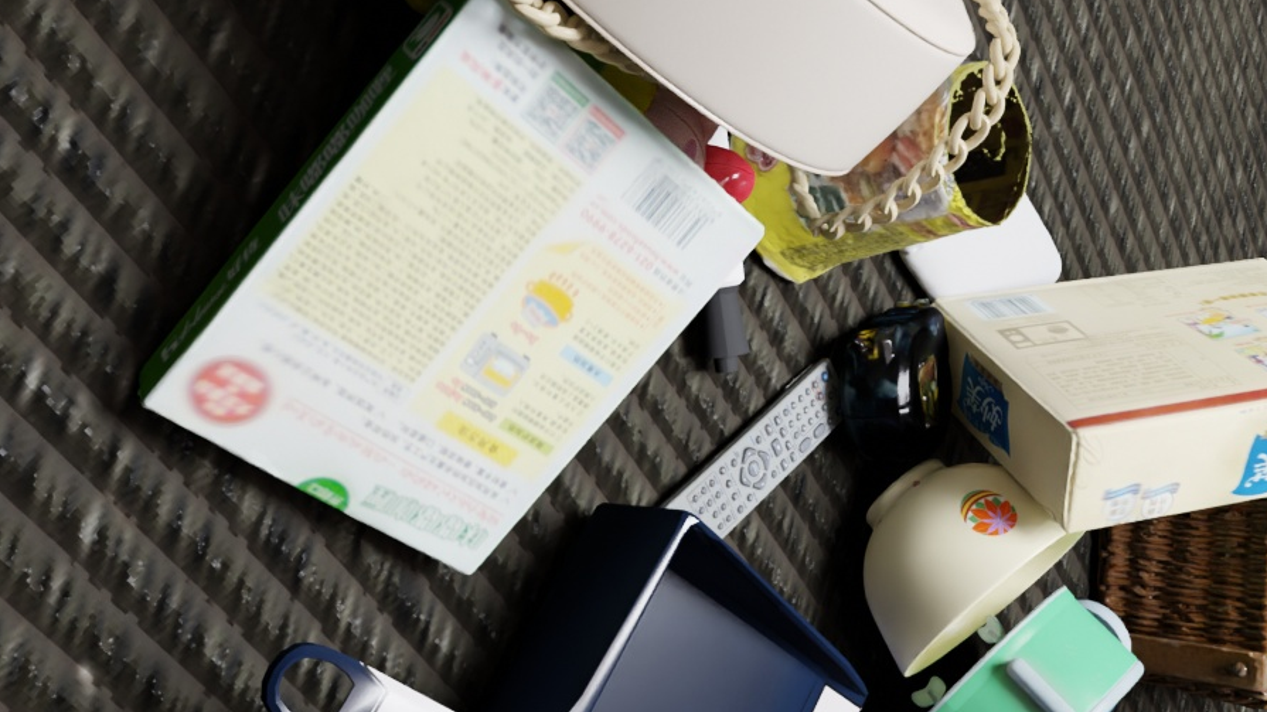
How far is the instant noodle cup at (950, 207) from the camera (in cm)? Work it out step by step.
Edges: (759, 257), (1029, 114)
Physical size parallel to the image plane ≈ 13.6 cm
Size in the image = √((1029 − 759)² + (257 − 114)²) = 306 px
Focal length ≈ 1300 px
Distance from the camera = focal length × physical size / size in the image = 1300 × 13.6 / 306 = 57.8 cm
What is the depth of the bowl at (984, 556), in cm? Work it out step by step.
Edges: (905, 677), (1074, 532)
Physical size parallel to the image plane ≈ 11.1 cm
Size in the image = √((1074 − 905)² + (677 − 532)²) = 223 px
Distance from the camera = focal length × physical size / size in the image = 1300 × 11.1 / 223 = 64.7 cm
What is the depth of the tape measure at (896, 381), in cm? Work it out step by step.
Edges: (899, 304), (899, 460)
Physical size parallel to the image plane ≈ 7.7 cm
Size in the image = 460 − 304 = 156 px
Distance from the camera = focal length × physical size / size in the image = 1300 × 7.7 / 156 = 64.2 cm
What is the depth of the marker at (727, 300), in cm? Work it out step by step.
Edges: (727, 134), (726, 373)
Physical size parallel to the image plane ≈ 10.3 cm
Size in the image = √((727 − 726)² + (373 − 134)²) = 239 px
Distance from the camera = focal length × physical size / size in the image = 1300 × 10.3 / 239 = 56.0 cm
